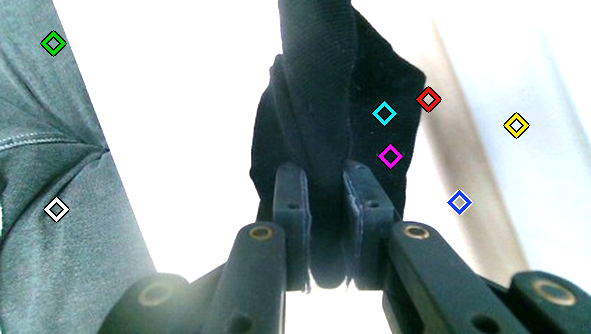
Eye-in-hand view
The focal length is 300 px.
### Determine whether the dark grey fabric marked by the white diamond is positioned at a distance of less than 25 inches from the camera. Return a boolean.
True

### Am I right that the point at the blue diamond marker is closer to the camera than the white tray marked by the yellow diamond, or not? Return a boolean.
False

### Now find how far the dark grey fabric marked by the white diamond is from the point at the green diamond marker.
5.7 inches

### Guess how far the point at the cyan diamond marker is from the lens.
6.0 inches

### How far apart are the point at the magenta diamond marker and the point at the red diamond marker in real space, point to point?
2.0 inches

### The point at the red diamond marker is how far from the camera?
7.0 inches

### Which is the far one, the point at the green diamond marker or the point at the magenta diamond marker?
The point at the green diamond marker

